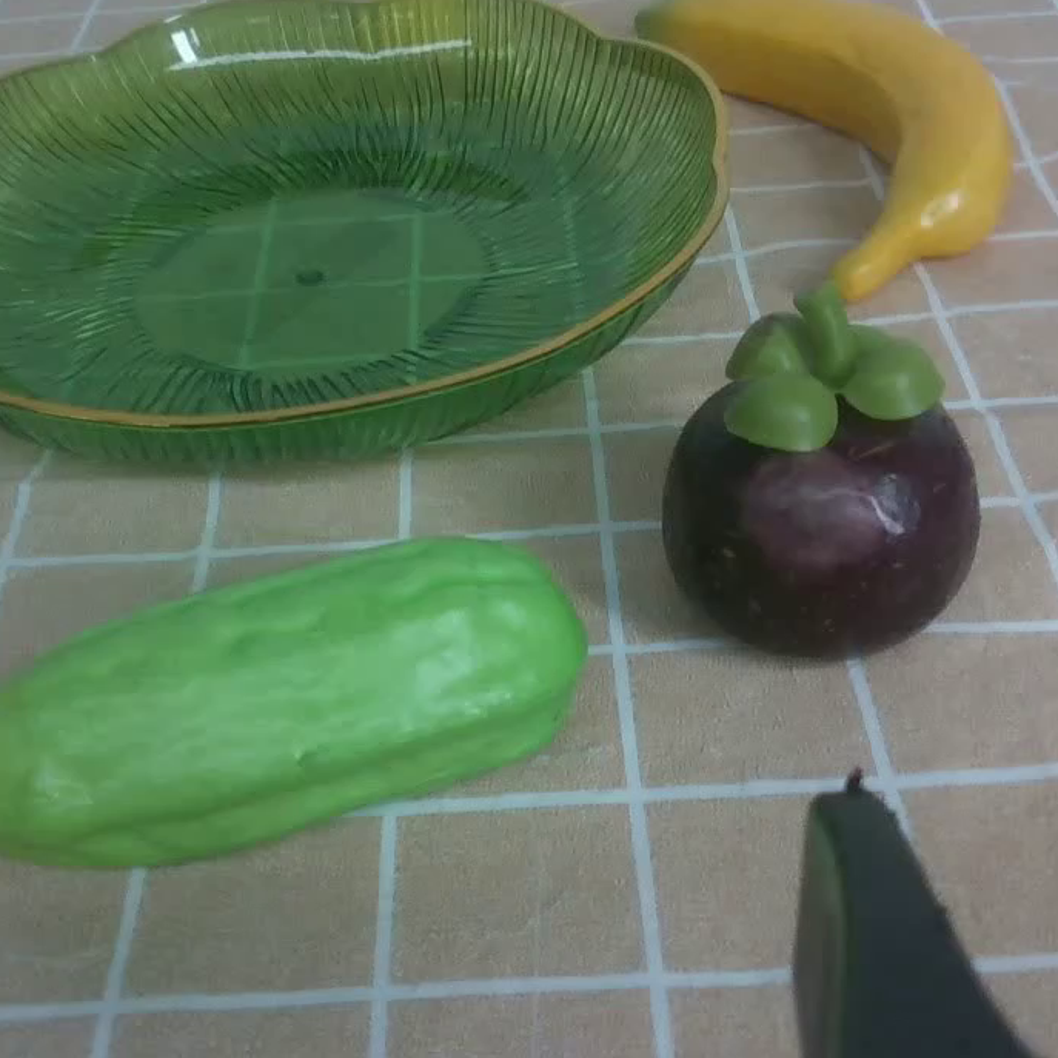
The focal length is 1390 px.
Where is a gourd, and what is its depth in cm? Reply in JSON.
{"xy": [301, 696], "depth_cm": 24.4}
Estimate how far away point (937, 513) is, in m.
0.265
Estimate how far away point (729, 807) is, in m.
0.267
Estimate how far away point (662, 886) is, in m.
0.256
